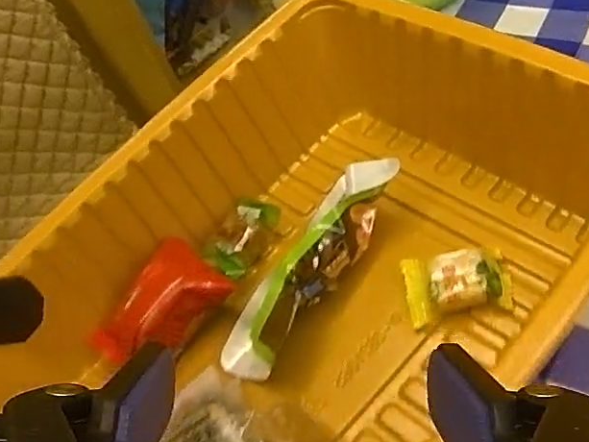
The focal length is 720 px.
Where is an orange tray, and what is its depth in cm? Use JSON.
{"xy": [529, 152], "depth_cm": 31.0}
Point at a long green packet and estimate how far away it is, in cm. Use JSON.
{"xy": [337, 234], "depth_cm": 30.9}
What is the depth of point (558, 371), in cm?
26.3
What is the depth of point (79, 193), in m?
0.320
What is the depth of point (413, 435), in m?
0.264
